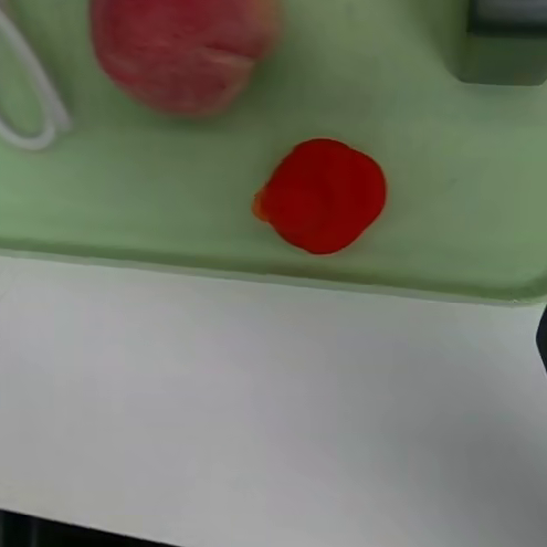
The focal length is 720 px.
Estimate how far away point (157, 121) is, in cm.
33.1
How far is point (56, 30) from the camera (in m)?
0.34
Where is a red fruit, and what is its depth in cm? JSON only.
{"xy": [322, 196], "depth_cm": 28.7}
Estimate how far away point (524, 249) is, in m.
0.29
